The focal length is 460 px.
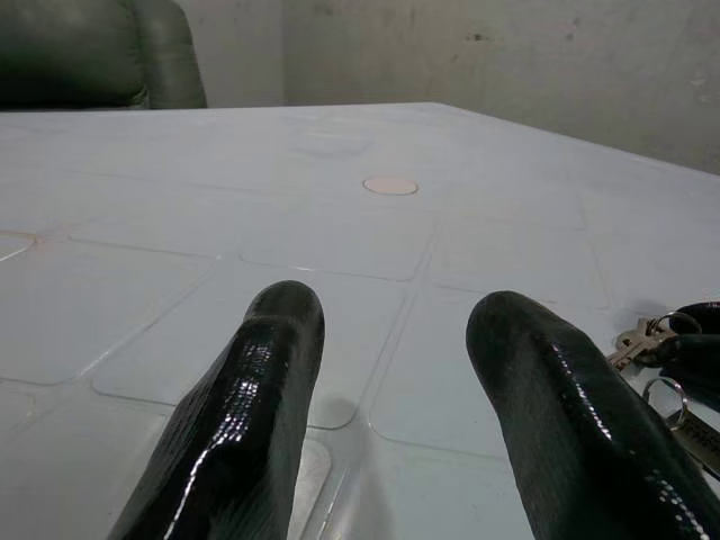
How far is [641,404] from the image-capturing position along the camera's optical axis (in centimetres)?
6.4

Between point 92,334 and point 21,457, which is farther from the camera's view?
point 92,334

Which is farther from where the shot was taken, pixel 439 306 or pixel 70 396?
pixel 439 306

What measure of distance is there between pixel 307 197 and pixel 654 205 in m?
0.310

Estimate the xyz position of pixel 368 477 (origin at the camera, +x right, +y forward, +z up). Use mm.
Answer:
(1, 146, -67)

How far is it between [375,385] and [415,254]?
0.408 feet

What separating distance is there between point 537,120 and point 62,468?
902 millimetres

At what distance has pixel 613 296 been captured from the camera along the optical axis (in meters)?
0.259

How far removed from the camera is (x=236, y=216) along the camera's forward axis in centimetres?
32.5

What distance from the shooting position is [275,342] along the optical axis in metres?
0.072

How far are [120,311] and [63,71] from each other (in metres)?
1.082

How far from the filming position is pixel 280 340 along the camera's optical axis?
0.073 metres

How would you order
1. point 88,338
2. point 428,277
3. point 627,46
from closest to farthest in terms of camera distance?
point 88,338, point 428,277, point 627,46

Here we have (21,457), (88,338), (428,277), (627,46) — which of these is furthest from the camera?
(627,46)

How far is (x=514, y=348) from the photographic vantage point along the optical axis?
8.4 centimetres

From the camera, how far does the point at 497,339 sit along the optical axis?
91 millimetres

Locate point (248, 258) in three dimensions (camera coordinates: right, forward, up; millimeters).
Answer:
(-70, 272, 5)

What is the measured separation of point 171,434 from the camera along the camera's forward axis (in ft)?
0.198

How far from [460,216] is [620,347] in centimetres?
16.7

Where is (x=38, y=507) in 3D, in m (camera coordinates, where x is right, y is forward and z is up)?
(-0.093, 0.130, -0.069)

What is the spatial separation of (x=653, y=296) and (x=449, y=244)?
0.402 ft

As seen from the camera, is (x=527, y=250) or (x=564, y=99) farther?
(x=564, y=99)

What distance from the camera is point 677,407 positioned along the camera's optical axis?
18.5 centimetres
